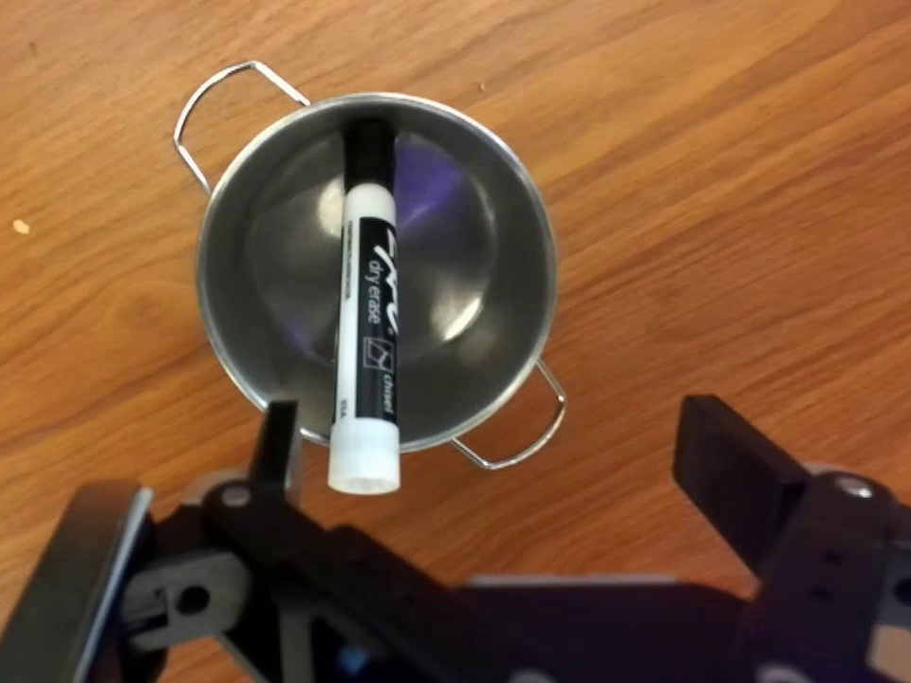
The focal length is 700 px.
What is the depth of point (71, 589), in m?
0.09
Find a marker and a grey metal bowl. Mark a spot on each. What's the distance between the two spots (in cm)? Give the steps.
Marker: at (366, 313), depth ~ 20.2 cm
Grey metal bowl: at (518, 275), depth ~ 21.6 cm
Gap across the image ~ 4.9 cm
Depth gap = 21.6 - 20.2 = 1.4 cm
Distance = sqrt(gap across the image**2 + depth gap**2) = sqrt(4.9**2 + 1.4**2) = 5.1 cm
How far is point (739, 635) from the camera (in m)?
0.07
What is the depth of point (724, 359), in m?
0.26
